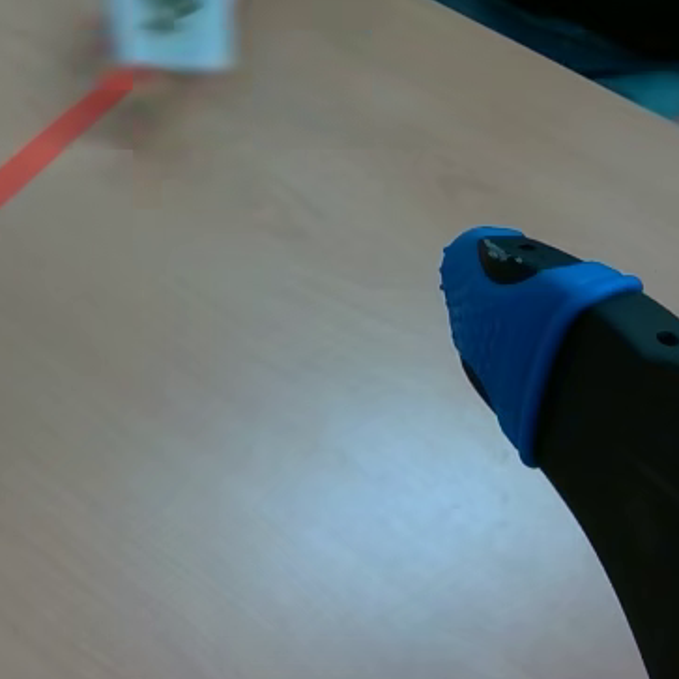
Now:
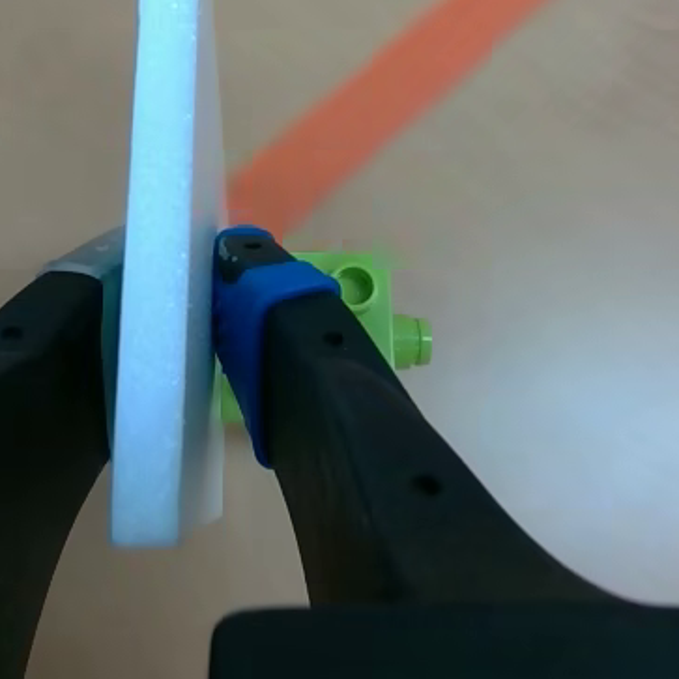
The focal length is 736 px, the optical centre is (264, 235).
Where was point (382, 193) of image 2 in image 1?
[44, 186]
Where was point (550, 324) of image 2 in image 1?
[122, 228]
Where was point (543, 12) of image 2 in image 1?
[119, 107]
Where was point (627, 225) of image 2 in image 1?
[156, 188]
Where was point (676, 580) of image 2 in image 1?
[175, 310]
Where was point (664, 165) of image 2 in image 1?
[173, 164]
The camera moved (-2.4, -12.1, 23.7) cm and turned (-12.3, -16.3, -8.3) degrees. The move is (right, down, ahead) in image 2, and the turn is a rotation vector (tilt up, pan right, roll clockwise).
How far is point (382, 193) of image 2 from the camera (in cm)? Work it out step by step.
Same point in image 1: (44, 186)
Lens distortion: small
Corrected for the turn = (44, 186) rotated by (12.3, 16.3, 8.3) degrees = (276, 11)
Disparity in y = 11 - 193 = -182 px
Pixels from centre = 11 - 235 = -224 px
Depth = (focal length × move down - pixels from centre × move ahead) / disparity = (736 × (-12.1) - (-224) × 23.7) / (-182) = (-8905.6 - (-5308.8)) / (-182) = -3596.8 / (-182) = 19.8 cm
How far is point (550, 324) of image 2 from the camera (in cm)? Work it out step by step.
Same point in image 1: (122, 228)
Lens distortion: small
Corrected for the turn = (122, 228) rotated by (12.3, 16.3, 8.3) degrees = (347, 62)
Disparity in y = 62 - 324 = -262 px
Pixels from centre = 62 - 235 = -173 px
Depth = (focal length × move down - pixels from centre × move ahead) / disparity = (736 × (-12.1) - (-173) × 23.7) / (-262) = (-8905.6 - (-4100.1)) / (-262) = -4805.5 / (-262) = 18.3 cm
